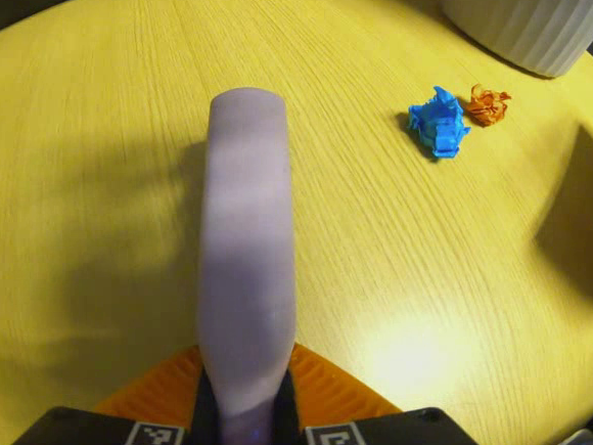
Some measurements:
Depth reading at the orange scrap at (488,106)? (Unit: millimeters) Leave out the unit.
197
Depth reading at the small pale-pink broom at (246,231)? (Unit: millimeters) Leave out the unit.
120
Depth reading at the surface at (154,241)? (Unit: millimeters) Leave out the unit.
156
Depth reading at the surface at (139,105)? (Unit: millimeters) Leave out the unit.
184
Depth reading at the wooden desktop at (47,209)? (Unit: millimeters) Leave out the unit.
153
